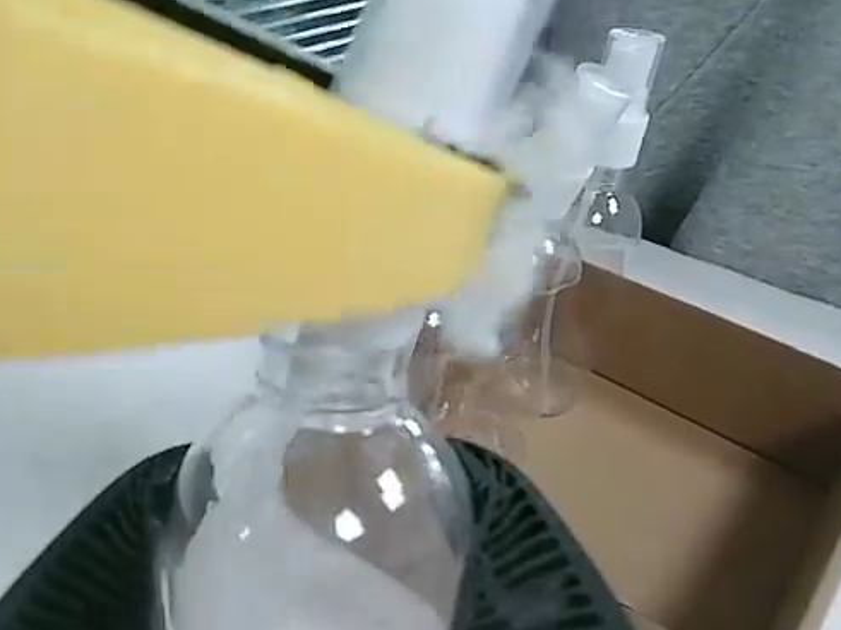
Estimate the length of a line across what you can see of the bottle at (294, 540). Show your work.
Actual span ≈ 4.3 cm
Endpoints: (163, 540), (468, 540)
Apparent span = 468 − 163 = 305 px
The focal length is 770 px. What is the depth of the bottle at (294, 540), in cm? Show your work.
Depth = focal length × actual span / apparent span = 770 × 4.3 / 305 = 10.9 cm
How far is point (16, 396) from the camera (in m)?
0.316
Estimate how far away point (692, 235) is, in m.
0.428
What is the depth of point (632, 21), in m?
0.411
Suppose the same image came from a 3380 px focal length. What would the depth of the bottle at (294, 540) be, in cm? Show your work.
Depth = focal length × actual span / apparent span = 3380 × 4.3 / 305 = 47.7 cm
